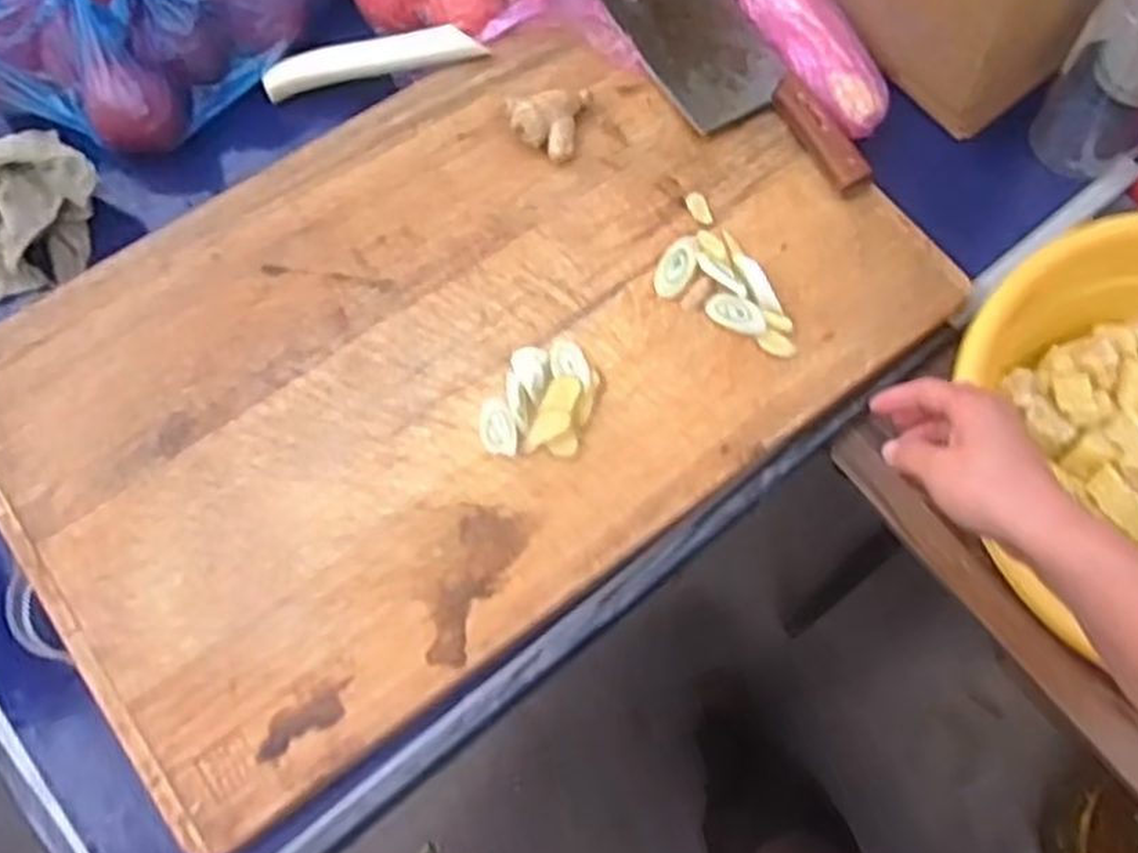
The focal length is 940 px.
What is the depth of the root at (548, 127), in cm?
78.4
